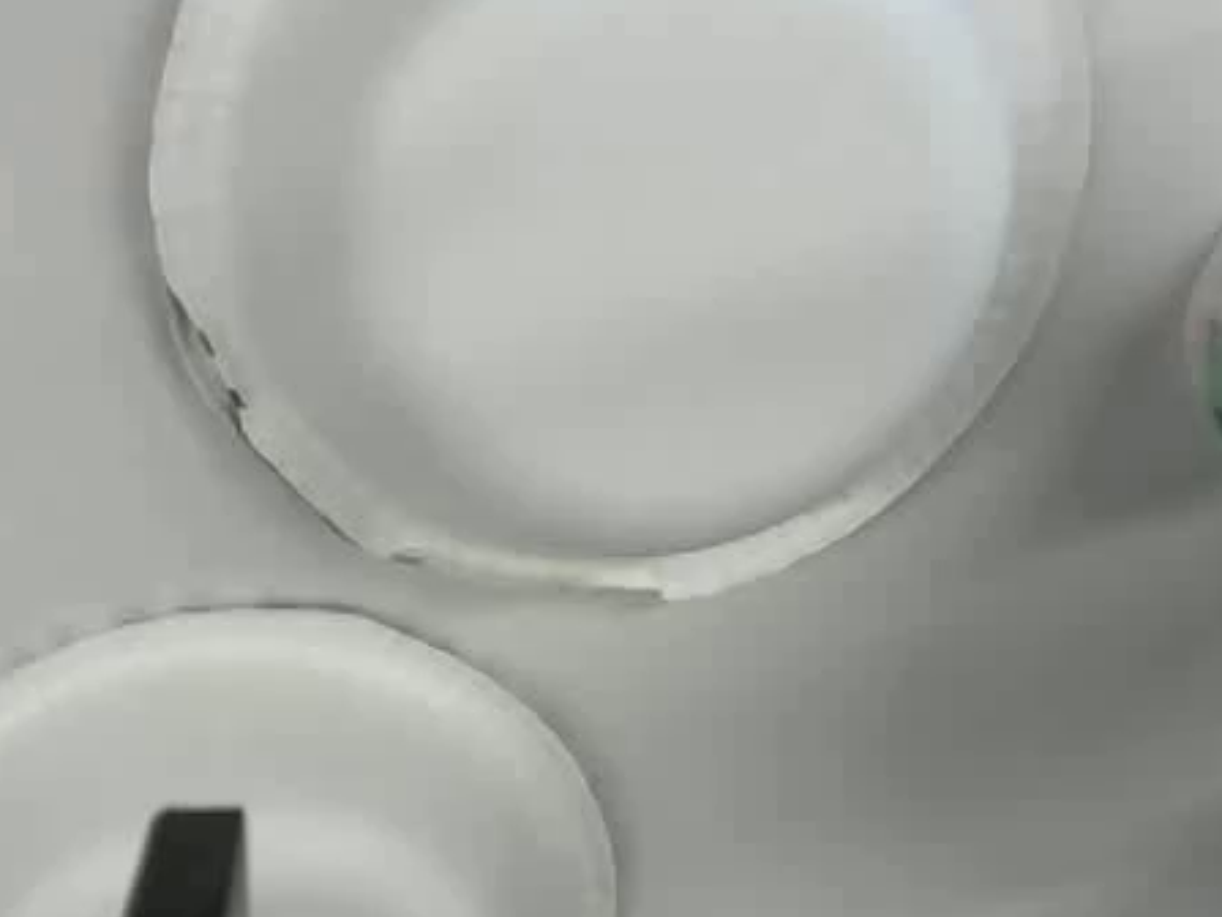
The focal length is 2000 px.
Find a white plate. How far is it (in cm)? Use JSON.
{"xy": [617, 121], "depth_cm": 28.9}
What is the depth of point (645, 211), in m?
0.30
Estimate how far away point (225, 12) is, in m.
0.30
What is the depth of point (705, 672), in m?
0.39
